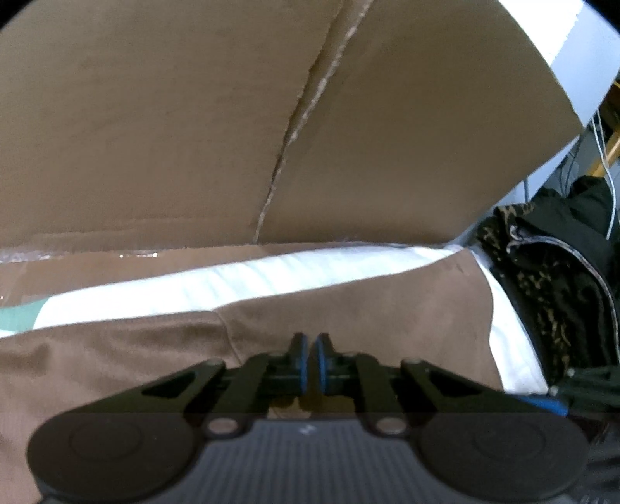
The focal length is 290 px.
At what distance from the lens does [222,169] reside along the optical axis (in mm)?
159

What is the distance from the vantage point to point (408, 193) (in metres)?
0.215

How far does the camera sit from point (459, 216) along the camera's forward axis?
263mm

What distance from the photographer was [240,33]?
0.099 metres

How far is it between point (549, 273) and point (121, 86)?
0.359 meters

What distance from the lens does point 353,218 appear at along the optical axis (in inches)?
8.90

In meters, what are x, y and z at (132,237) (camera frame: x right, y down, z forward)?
(-0.123, -0.022, 0.173)

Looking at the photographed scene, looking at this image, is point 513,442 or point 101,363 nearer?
point 513,442

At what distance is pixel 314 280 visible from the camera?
192mm

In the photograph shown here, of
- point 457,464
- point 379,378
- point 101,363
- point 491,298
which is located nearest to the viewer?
point 457,464

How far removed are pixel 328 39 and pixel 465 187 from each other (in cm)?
18.1

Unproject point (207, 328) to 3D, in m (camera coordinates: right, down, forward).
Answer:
(-0.050, 0.029, 0.133)

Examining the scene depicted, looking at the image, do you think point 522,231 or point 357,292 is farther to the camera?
point 522,231

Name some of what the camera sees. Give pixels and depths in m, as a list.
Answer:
- brown garment (348,310): 0.179 m
- tall cardboard sheet (154,128): 0.124 m

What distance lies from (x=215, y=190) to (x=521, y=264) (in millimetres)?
289

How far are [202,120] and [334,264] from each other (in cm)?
13.2

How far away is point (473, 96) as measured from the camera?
0.136 m

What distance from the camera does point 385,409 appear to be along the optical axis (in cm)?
6.3
